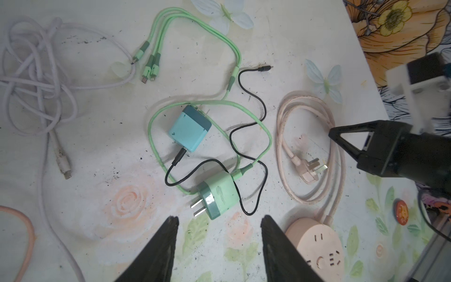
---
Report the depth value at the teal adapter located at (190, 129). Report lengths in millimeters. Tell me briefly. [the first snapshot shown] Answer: 200 mm or so.
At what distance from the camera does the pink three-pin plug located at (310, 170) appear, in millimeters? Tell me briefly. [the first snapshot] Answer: About 250 mm from the camera.
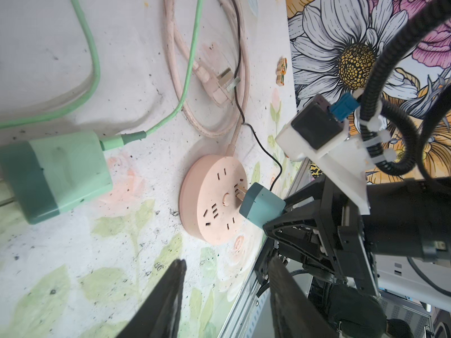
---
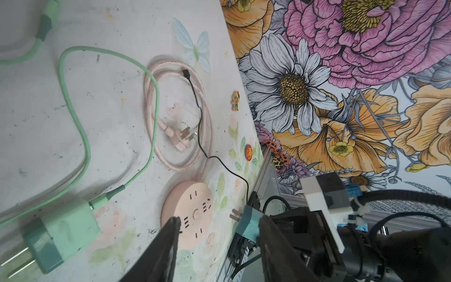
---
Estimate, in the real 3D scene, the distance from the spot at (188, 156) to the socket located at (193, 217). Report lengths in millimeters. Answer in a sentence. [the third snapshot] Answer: My estimate is 101 mm.
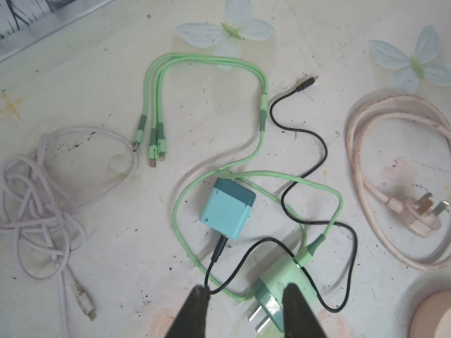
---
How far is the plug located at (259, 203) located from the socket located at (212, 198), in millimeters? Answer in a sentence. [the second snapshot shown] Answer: It's about 57 mm.
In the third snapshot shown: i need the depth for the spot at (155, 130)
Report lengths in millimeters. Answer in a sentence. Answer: That's 242 mm.
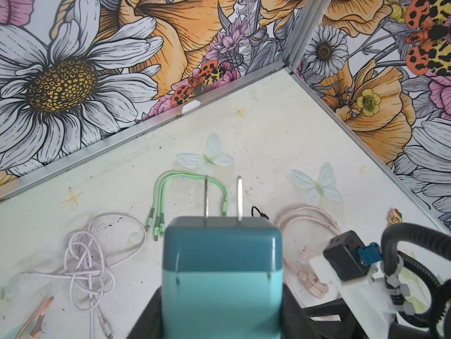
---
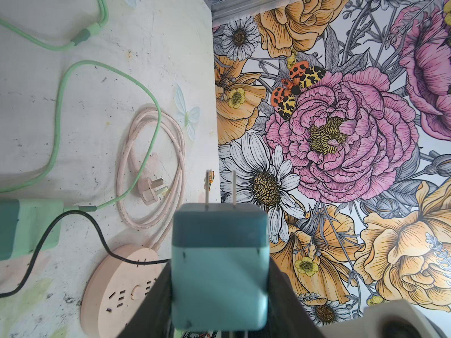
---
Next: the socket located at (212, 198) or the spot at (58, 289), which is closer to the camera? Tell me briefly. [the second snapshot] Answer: The spot at (58, 289).
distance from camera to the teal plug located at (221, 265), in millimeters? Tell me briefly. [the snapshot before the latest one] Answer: 76 mm, roughly.
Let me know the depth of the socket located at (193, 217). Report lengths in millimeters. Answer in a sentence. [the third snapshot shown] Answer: Its depth is about 270 mm.
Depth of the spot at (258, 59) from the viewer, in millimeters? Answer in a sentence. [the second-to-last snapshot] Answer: I'd say 627 mm.
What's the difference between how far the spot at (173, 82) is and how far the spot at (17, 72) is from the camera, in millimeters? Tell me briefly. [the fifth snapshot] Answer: Close to 192 mm.
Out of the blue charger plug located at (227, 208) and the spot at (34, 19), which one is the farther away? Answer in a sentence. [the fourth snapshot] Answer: The farther one is the spot at (34, 19).
